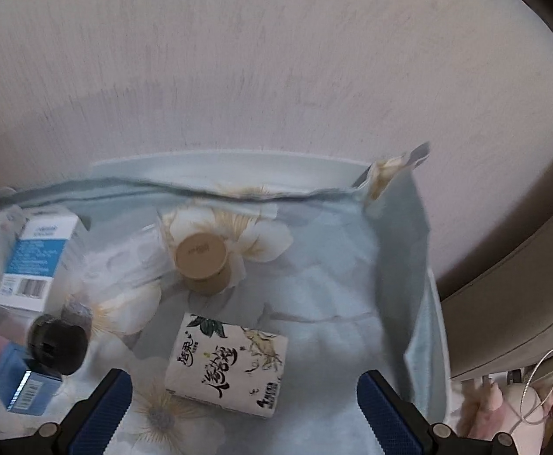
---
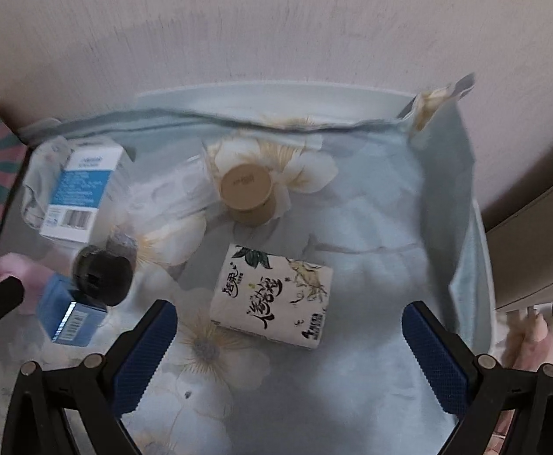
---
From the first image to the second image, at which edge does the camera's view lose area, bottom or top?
Top.

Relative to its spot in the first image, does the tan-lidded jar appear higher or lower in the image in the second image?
Higher.

